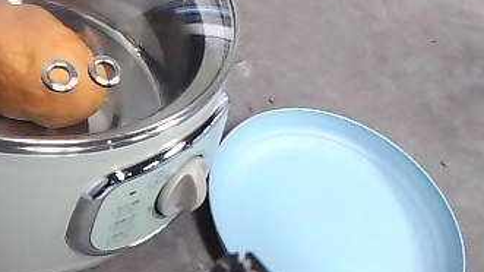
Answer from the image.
Comparing the orange-brown potato with the knob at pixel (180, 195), the longer one in reality is the orange-brown potato.
Horizontal move in the image needed to bring the plate at pixel (313, 192) to the knob: left.
The side of the image the plate at pixel (313, 192) must move toward to reach the orange-brown potato is the left.
Vertical direction of the plate at pixel (313, 192) from the orange-brown potato in the frame: down
In this shot, the vertical image direction of the knob with respect to the orange-brown potato is down.
